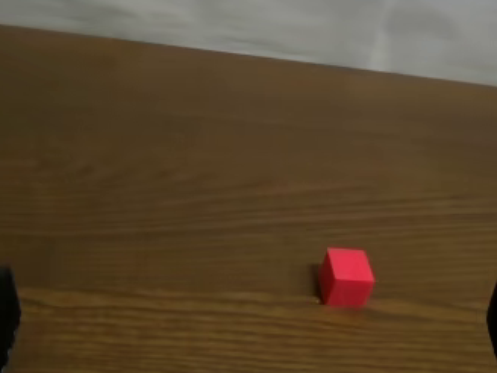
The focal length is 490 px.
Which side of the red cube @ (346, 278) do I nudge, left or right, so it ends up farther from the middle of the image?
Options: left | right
left
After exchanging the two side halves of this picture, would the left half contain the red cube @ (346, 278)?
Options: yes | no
yes
